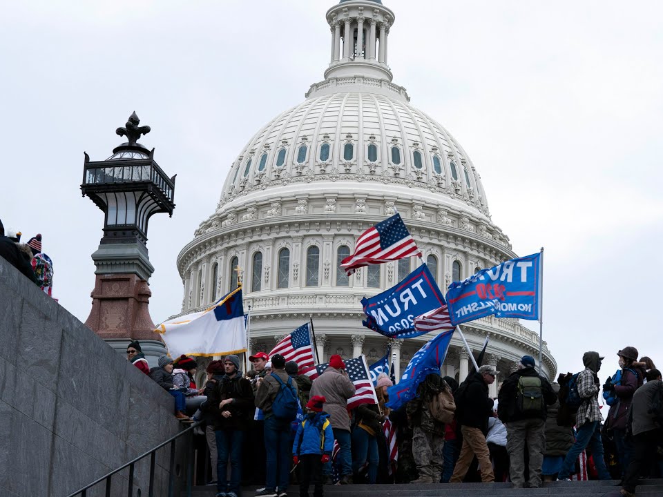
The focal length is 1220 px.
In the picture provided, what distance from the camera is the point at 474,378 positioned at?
14.0 metres

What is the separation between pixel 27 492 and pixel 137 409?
2767 millimetres

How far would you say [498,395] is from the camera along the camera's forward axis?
523 inches

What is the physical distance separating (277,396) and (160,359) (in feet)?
7.62

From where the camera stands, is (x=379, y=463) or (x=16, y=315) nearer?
(x=16, y=315)

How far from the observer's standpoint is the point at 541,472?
1304 centimetres

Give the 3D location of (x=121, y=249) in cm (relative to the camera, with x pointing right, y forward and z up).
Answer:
(-320, 1872, -2)

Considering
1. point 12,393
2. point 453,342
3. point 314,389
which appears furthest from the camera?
point 453,342

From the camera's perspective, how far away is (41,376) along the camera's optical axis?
10.2 metres

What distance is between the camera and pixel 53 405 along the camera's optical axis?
1045 cm

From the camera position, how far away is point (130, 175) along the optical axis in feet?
61.6

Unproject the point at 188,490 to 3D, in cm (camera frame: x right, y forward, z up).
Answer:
(-150, 1288, -254)

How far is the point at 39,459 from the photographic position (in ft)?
33.3

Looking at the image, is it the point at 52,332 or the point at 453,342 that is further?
the point at 453,342

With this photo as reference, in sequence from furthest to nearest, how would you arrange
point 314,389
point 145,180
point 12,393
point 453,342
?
point 453,342 > point 145,180 > point 314,389 > point 12,393

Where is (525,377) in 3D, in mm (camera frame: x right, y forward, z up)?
(2062, 12949, -1379)

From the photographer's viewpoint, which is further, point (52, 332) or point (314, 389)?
point (314, 389)

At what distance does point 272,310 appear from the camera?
76342mm

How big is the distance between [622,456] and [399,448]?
9.87 feet

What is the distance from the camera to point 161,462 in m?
12.9

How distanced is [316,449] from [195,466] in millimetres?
2304

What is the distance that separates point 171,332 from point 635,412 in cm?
917

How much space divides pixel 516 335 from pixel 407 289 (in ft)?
204
